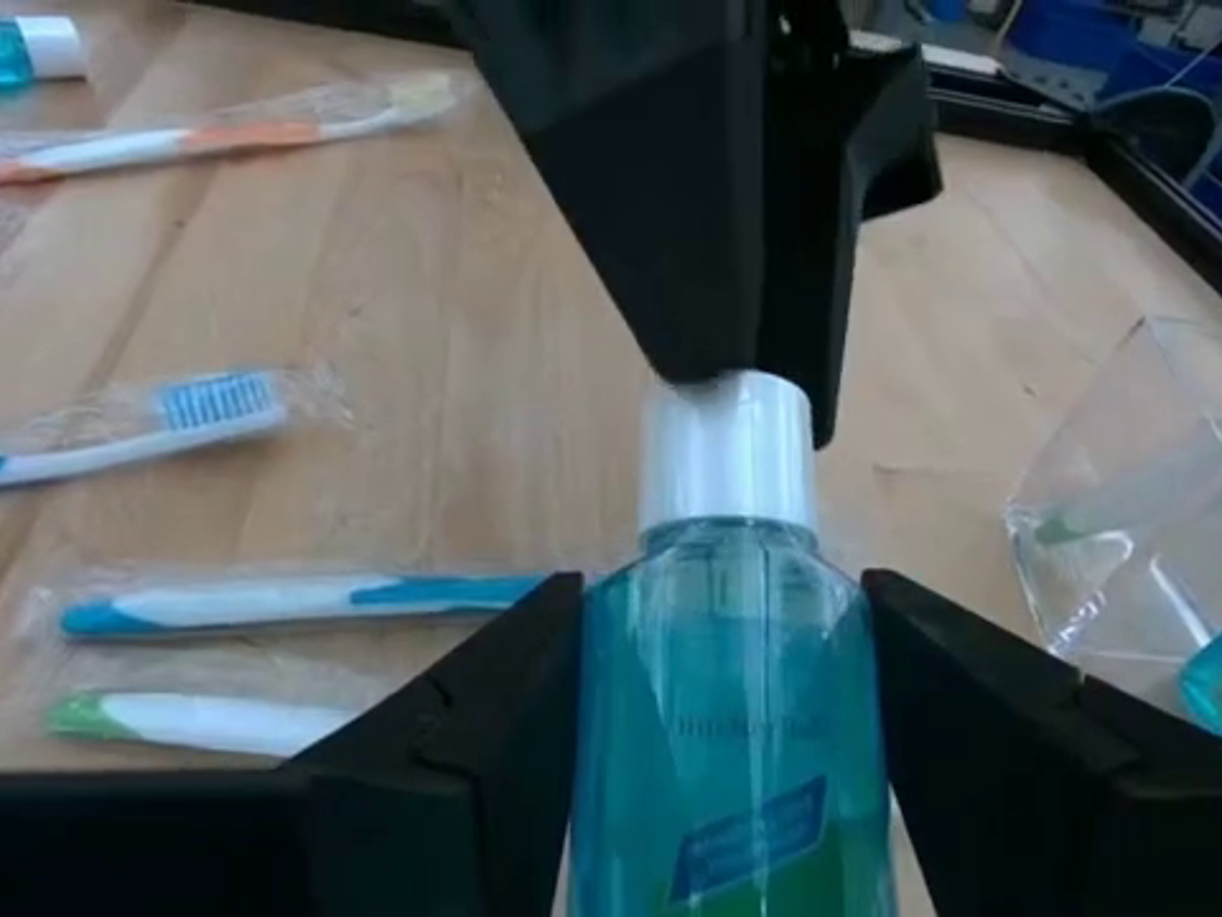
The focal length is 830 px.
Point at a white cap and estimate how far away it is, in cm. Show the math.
Pixel: (729, 424)
Opposite edges: (644, 452), (812, 450)
Span in pixels = √((812 − 644)² + (452 − 450)²) = 168 px
True span ≈ 2.1 cm
Depth = focal length × true span / span in pixels = 830 × 2.1 / 168 = 10.4 cm
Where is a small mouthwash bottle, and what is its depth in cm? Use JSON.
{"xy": [729, 818], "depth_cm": 8.2}
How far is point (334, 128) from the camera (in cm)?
35.9
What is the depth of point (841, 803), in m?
0.08
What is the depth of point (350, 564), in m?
0.21
